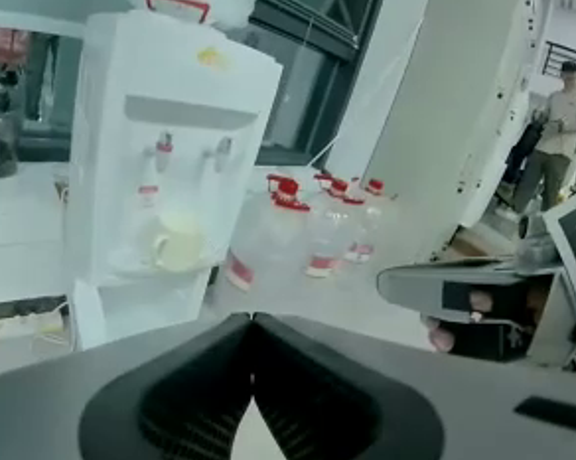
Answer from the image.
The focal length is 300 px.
In camera coordinates, the spot at pixel (316, 143) has a depth of 169.6 centimetres.
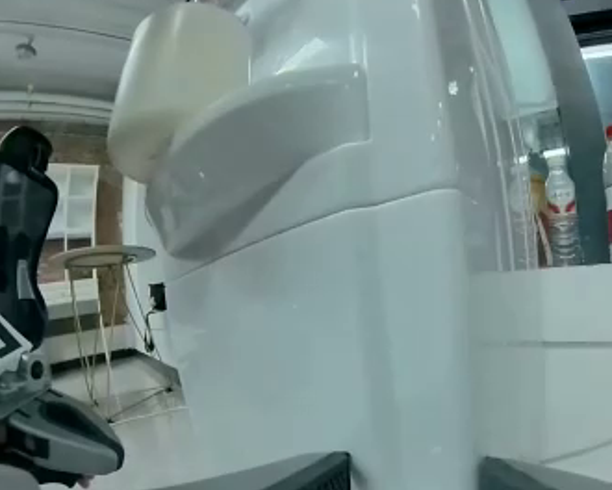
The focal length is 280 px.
In camera coordinates, the spot at pixel (540, 128) has a depth of 52.4 centimetres.
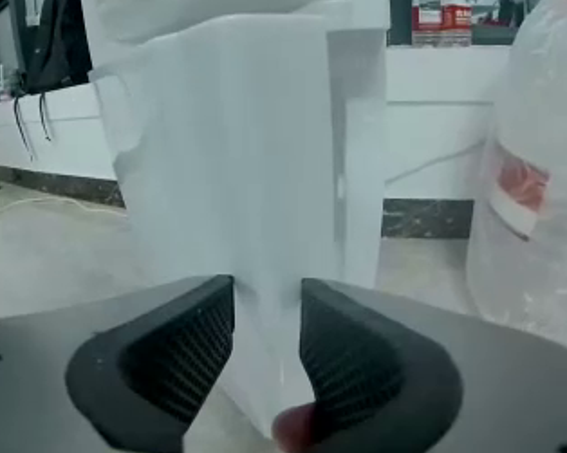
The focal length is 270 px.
In camera coordinates, the spot at pixel (42, 56) has a depth of 66.4 centimetres.
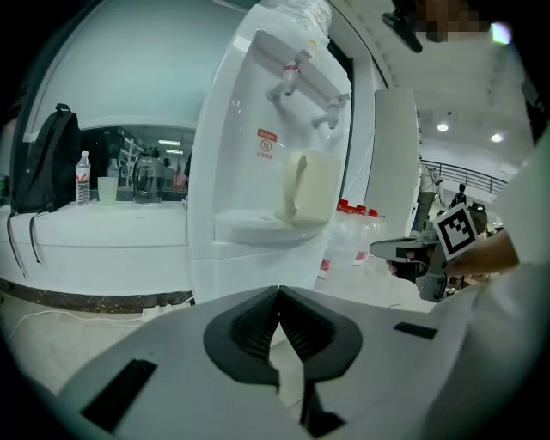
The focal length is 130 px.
In camera coordinates, the spot at pixel (295, 302) has a depth of 8.2 centimetres.
